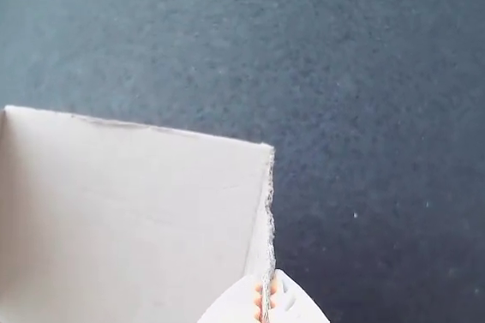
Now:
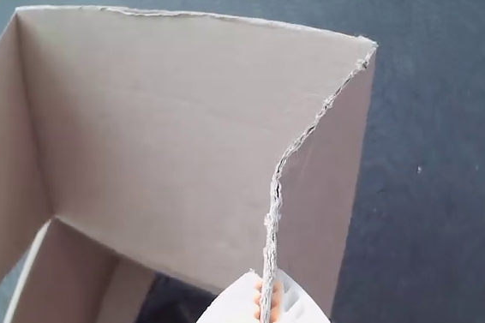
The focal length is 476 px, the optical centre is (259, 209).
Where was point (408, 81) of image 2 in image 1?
[342, 106]
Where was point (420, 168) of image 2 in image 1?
[355, 214]
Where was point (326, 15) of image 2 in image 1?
[251, 35]
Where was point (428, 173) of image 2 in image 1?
[365, 218]
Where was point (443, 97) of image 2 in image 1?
[384, 119]
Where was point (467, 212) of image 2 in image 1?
[412, 260]
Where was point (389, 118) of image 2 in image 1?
[320, 155]
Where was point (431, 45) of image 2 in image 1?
[371, 55]
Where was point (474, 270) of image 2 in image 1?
out of view
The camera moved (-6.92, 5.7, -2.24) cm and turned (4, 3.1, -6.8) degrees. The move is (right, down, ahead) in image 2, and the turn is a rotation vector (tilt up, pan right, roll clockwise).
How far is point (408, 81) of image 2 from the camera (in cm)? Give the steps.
Match in image 1: (342, 106)
Lens distortion: too large to triangulate
Estimated depth ~ 33.9 cm
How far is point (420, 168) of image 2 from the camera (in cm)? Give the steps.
Match in image 1: (355, 214)
Lens distortion: too large to triangulate
Estimated depth ~ 31.1 cm
